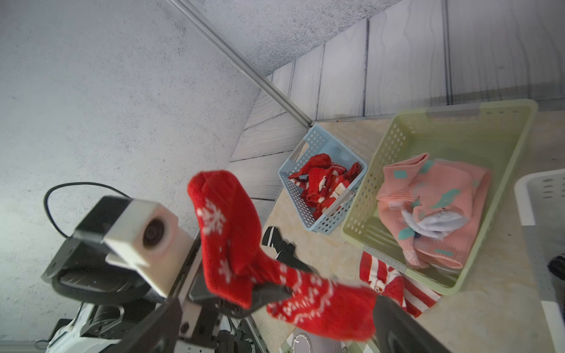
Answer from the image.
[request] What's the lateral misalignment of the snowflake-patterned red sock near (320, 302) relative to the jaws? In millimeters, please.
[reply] 30 millimeters right or so.
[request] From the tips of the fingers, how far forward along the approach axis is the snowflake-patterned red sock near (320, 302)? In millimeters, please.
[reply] About 34 millimeters.
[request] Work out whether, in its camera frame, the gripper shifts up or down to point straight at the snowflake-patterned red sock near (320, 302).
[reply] Down, in the camera frame.
